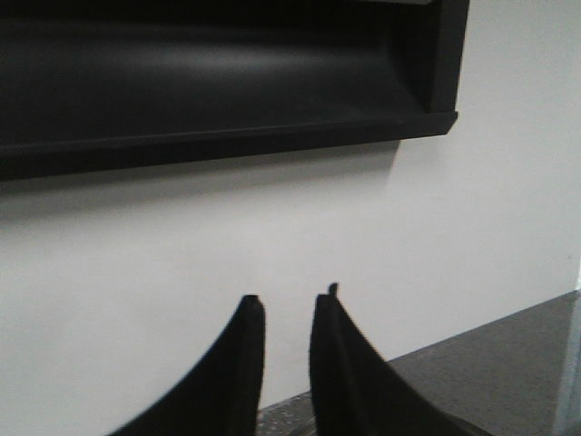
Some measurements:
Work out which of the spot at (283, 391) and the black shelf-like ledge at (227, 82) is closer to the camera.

It's the black shelf-like ledge at (227, 82).

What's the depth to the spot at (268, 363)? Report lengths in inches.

Looks like 19.7 in.

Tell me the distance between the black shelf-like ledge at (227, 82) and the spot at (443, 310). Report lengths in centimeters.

That's roughly 43.0 cm.

